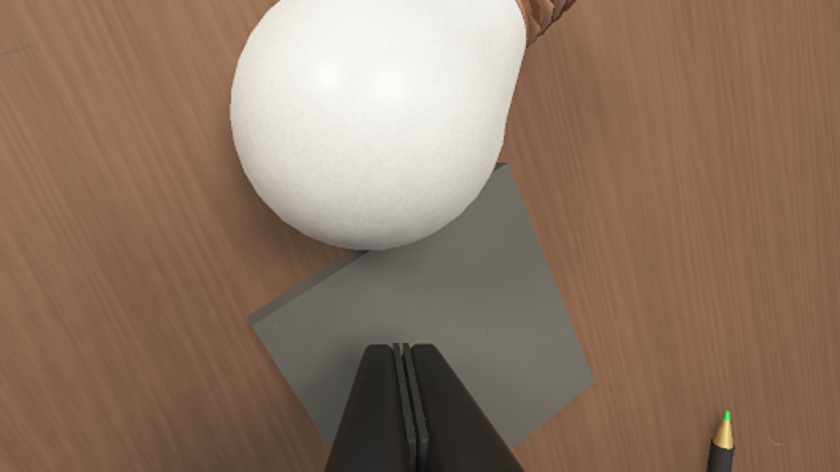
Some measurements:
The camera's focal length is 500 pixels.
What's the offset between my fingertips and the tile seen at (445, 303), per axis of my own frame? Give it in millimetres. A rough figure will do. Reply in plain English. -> The move that takes the tool tip to the tile seen at (445, 303), in its own frame, is 14 millimeters right, 7 millimeters up and 24 millimeters forward.
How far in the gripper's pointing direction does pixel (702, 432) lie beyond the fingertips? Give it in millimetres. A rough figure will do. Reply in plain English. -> In the gripper's forward direction, the gap from the tips to pixel (702, 432) measures 63 millimeters.
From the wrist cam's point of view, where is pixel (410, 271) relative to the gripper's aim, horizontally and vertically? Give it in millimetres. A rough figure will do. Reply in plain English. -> For a straight-on approach to pixel (410, 271), shift the end effector 4 millimeters right and 17 millimeters up.
